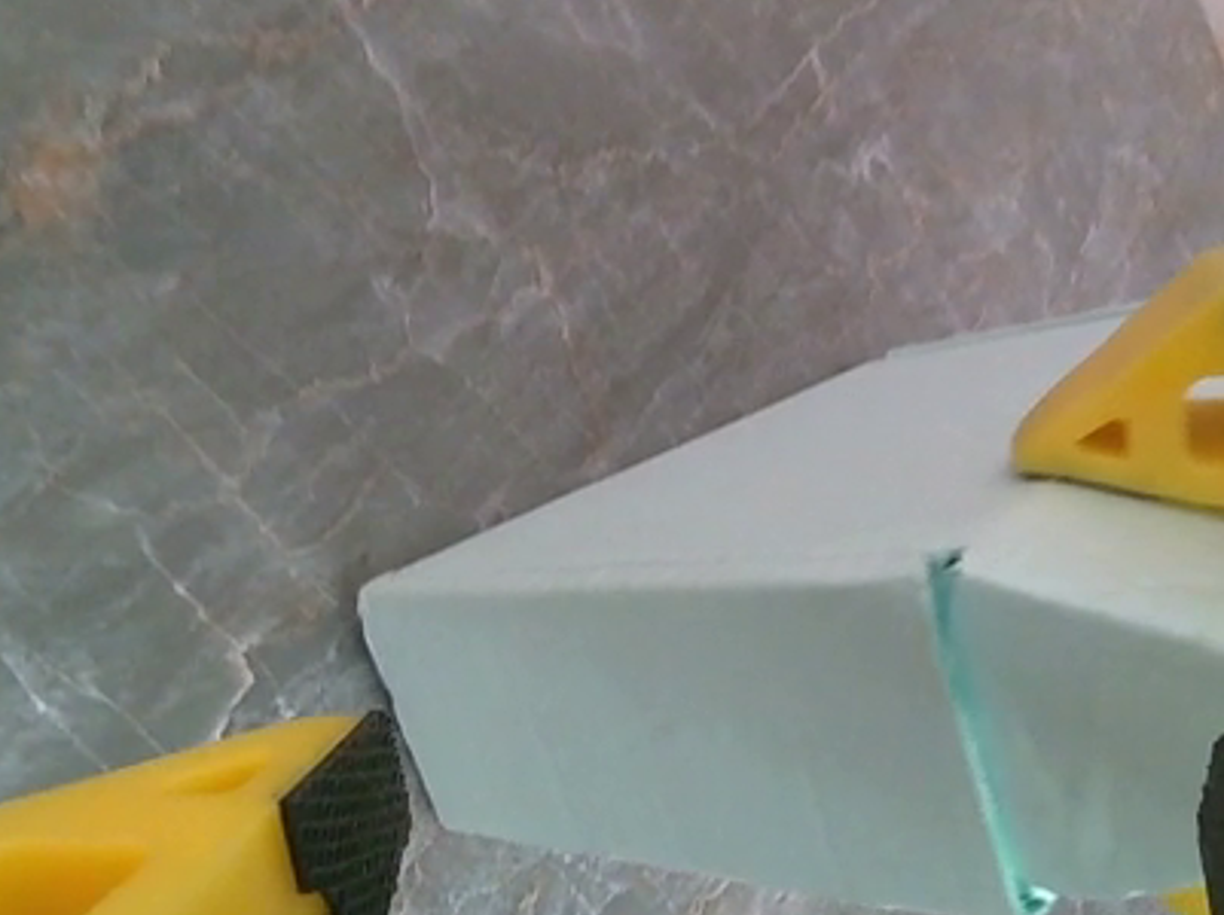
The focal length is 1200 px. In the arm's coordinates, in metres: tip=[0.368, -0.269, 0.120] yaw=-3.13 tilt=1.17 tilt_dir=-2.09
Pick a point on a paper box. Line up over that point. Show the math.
Paper box: at (712, 663)
Where the gripper would land: (187, 833)
Offset right in the image ≈ 0.026 m
Offset up in the image ≈ 0.017 m
Image right, in the arm's axes = (cos(yaw), sin(yaw)) = (cos(-3.13), sin(-3.13)) = (-1.000, -0.012)
Image up, in the arm's axes = (-sin(yaw), cos(yaw)) = (0.012, -1.000)
Move = offset right × image right + offset up × image up = 0.026 × (-1.000, -0.012) + 0.017 × (0.012, -1.000) = (-0.026, -0.017) m
New position = tip + move = (0.368, -0.269) + (-0.026, -0.017) = (0.342, -0.286) m
Distance to move = √((-0.026)² + (-0.017)²) = 0.031 m
Lined up already (within 0.02 m)? 0.031 ≥ 0.02, so no
